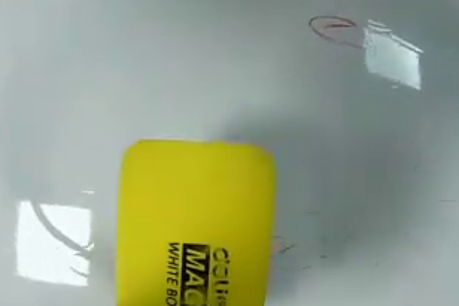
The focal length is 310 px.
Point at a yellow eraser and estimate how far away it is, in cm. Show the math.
Position in the image: (195, 200)
Edge pixels: (116, 288), (263, 295)
Apparent size = sqrt((263 - 116)^2 + (295 - 288)^2) = 147 px
True size ≈ 4.3 cm
Depth = focal length * true size / apparent size = 310 * 4.3 / 147 = 9.1 cm
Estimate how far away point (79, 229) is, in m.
0.191
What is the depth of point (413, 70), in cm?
17.7
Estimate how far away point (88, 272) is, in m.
0.193
